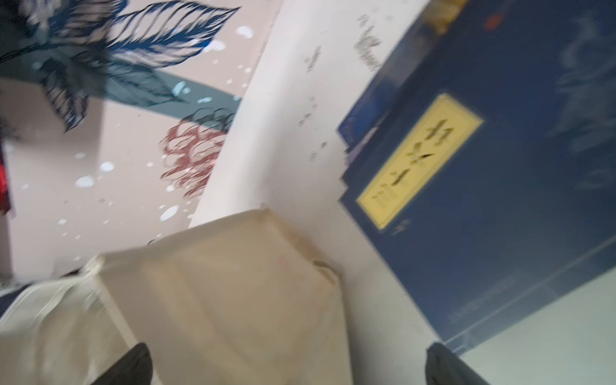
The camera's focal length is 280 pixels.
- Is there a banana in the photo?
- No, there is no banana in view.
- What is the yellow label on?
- a dark blue, box-like object
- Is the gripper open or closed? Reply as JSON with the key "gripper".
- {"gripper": "open"}
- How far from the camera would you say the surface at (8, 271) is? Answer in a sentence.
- Along the camera's viewing axis, the surface at (8, 271) is 25 in out.
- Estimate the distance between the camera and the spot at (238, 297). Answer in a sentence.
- The camera is separated from the spot at (238, 297) by 8 in.
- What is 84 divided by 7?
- 84 divided by 7 is 12.
